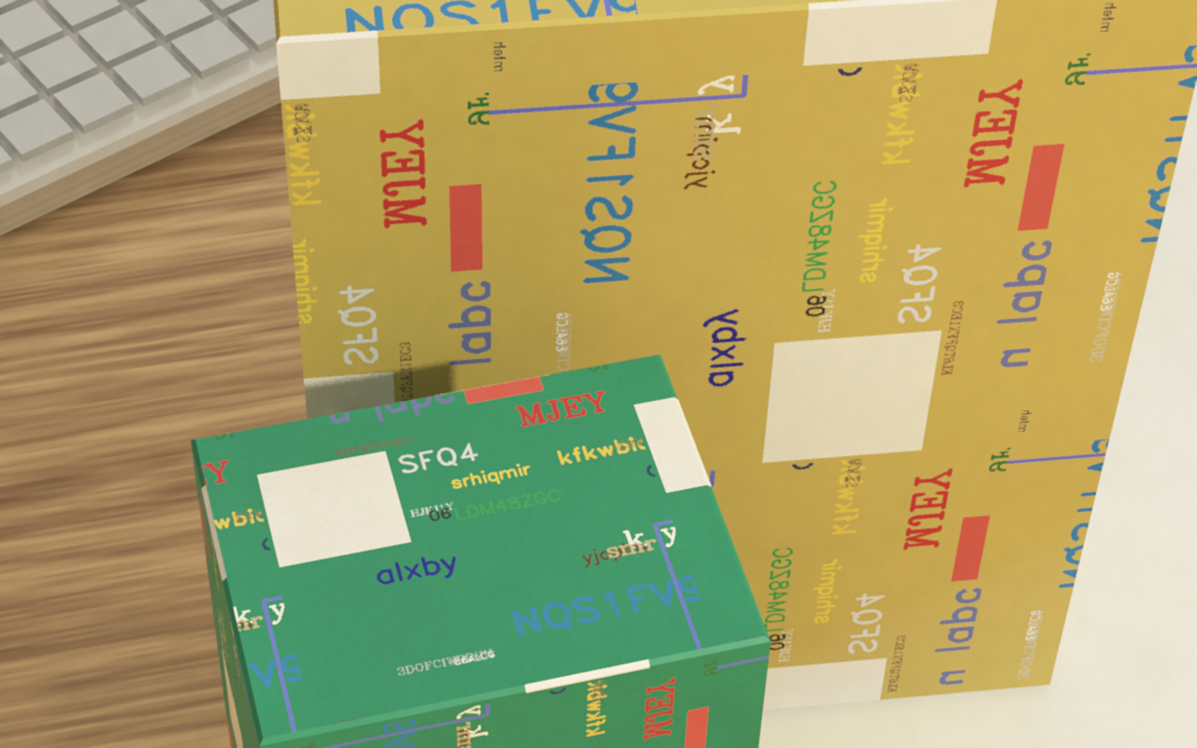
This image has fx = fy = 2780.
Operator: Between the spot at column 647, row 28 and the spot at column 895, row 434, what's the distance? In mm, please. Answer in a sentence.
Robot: The distance is about 130 mm.
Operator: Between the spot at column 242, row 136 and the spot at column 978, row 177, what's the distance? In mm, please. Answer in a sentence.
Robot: The distance is about 309 mm.
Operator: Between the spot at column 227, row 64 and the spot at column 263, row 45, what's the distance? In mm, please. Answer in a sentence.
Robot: The distance is about 12 mm.
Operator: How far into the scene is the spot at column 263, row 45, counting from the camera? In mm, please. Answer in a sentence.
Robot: I'd say 789 mm.
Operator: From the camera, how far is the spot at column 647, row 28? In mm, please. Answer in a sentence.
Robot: I'd say 494 mm.
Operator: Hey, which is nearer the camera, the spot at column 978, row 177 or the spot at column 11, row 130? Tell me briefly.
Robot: The spot at column 978, row 177.
